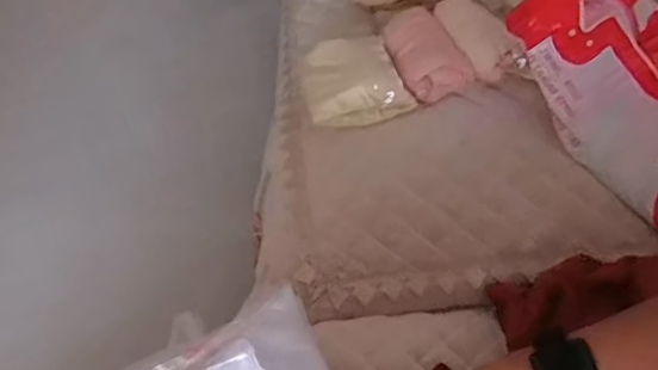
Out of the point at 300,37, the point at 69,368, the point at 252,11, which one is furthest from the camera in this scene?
the point at 252,11

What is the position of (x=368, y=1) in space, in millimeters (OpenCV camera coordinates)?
(46, -209, 765)

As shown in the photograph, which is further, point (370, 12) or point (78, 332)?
point (78, 332)

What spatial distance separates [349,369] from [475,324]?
12.6 cm

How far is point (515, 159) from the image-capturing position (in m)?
0.670

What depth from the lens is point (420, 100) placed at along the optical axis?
70.3cm

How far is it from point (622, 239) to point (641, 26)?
8.10 inches

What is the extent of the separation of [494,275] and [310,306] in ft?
0.597

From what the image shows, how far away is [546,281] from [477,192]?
12.0 centimetres

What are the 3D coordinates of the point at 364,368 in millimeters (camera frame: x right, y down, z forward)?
(31, 161, 589)

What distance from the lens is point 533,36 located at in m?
0.609

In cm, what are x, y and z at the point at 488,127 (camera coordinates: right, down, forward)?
(16.3, -5.9, 68.6)

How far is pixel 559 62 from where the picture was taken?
2.050 ft

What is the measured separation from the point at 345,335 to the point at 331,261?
0.075 metres

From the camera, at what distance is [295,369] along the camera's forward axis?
42.1 cm

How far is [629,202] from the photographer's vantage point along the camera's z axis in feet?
2.136

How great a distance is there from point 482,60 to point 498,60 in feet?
0.056

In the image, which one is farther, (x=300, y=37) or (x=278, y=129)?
(x=300, y=37)

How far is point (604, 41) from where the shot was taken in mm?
626

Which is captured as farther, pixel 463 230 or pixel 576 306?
pixel 463 230

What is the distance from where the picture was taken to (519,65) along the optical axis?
69.0cm

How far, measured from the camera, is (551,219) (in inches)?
25.76

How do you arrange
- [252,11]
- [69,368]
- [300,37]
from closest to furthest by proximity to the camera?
[300,37], [69,368], [252,11]
